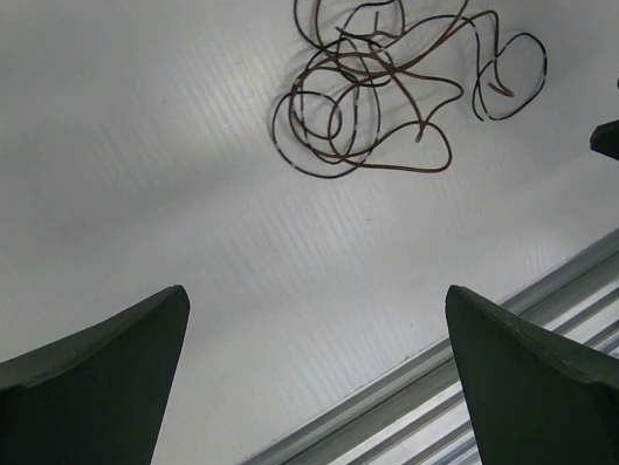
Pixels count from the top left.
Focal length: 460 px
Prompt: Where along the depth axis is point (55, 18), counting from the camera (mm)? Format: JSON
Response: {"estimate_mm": 198}

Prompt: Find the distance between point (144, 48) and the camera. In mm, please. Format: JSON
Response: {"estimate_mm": 212}

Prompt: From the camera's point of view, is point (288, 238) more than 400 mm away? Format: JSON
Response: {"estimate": false}

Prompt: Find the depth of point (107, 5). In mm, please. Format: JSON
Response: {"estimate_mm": 203}

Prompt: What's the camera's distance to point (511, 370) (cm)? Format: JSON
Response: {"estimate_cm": 9.7}

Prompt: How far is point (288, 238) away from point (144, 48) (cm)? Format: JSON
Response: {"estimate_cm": 11.8}

